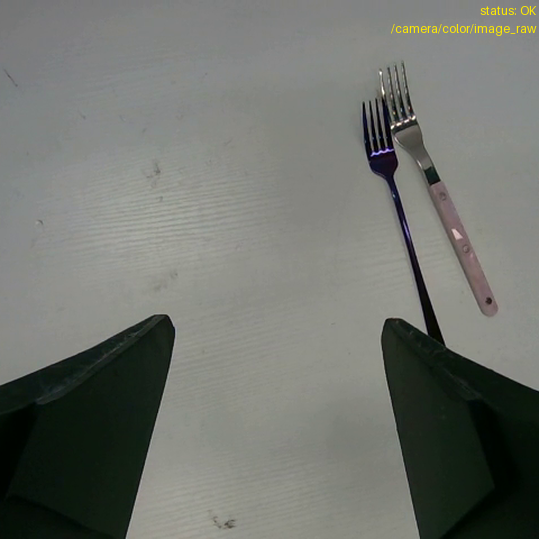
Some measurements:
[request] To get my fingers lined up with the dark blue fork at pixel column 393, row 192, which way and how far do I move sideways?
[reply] 85 mm right.
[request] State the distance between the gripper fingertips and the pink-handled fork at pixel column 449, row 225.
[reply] About 246 mm from the pink-handled fork at pixel column 449, row 225.
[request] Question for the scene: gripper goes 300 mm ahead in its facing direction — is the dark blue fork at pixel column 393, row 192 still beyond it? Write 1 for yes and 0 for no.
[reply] 0
